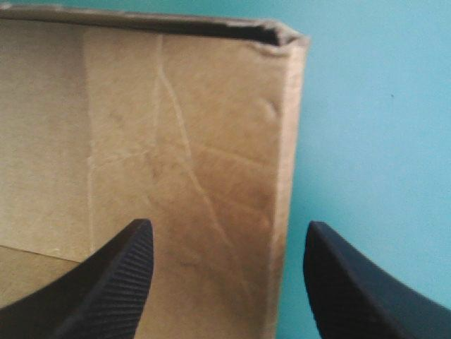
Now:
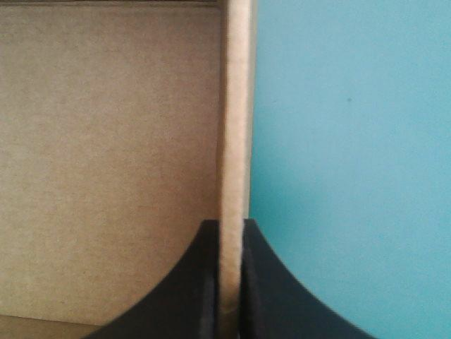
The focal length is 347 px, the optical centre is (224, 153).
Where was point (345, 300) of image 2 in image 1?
[385, 267]
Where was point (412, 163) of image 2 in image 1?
[446, 151]
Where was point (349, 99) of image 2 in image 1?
[391, 98]
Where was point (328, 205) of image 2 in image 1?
[371, 185]
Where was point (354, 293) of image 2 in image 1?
[393, 262]
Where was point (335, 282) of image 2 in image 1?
[376, 251]
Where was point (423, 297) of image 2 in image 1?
out of view
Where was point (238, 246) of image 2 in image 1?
moved
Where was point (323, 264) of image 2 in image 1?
[365, 235]
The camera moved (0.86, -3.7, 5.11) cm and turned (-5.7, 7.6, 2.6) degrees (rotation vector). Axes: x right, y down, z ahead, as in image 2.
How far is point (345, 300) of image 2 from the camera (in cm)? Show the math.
Match in image 1: (385, 267)
Lens distortion: small
With the camera's turn undone = (385, 267) rotated by (5.7, -7.6, -2.6) degrees = (333, 219)
Shift in y = 219 - 300 = -81 px
Pixels from centre = 219 - 153 = 66 px
Depth = (focal length * move down - pixels from centre * move ahead) / shift = (347 * (-3.7) - 66 * 5.11) / (-81) = (-1283.9 - 337.26) / (-81) = -1621.16 / (-81) = 20.0 cm
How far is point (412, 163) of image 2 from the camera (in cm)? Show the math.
Match in image 1: (446, 151)
Lens distortion: small
With the camera's turn undone = (446, 151) rotated by (5.7, -7.6, -2.6) degrees = (386, 109)
Shift in y = 109 - 163 = -54 px
Pixels from centre = 109 - 153 = -44 px
Depth = (focal length * move down - pixels from centre * move ahead) / shift = (347 * (-3.7) - (-44) * 5.11) / (-54) = (-1283.9 - (-224.84)) / (-54) = -1059.06 / (-54) = 19.6 cm
